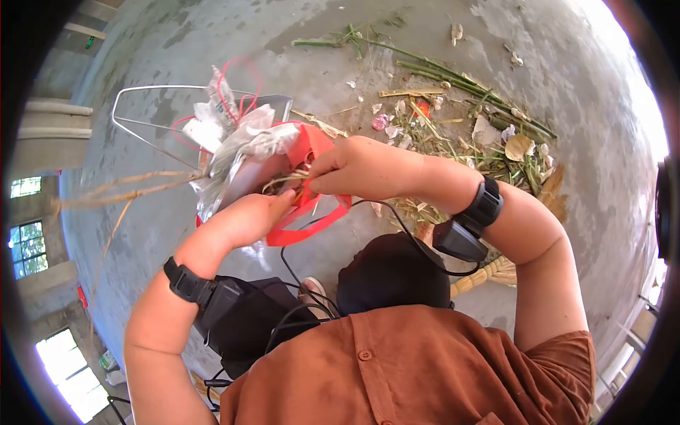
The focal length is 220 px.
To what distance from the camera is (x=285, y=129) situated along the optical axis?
0.966 ft

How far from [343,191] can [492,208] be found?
16.2 cm

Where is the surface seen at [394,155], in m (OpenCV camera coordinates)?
(0.053, -0.054, 0.208)

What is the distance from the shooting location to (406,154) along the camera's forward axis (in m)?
0.210

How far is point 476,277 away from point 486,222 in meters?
0.559

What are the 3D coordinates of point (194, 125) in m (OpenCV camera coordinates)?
(-0.194, -0.112, 0.225)

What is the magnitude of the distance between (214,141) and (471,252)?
1.189ft

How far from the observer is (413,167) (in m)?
0.201

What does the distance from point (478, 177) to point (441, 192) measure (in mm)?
47

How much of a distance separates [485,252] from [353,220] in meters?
0.515

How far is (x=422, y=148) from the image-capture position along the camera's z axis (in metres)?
0.632

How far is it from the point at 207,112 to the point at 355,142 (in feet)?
0.844

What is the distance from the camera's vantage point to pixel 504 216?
0.185 meters

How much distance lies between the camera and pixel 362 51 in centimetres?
61.1

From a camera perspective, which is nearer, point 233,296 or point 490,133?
point 233,296

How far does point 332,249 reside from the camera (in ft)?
2.392

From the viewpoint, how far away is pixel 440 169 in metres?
0.197

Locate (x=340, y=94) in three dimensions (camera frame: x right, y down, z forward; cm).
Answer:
(-0.1, -38.7, 65.4)

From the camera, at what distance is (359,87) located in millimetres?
643
